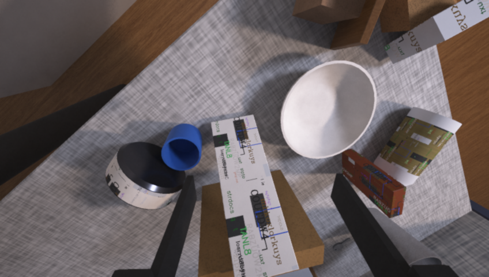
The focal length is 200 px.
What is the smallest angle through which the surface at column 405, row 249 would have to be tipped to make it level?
83 degrees
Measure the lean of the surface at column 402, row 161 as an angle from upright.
37 degrees
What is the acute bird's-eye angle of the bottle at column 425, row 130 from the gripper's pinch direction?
68 degrees
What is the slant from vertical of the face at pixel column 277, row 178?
0 degrees
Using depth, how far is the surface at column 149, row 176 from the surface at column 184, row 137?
6 centimetres
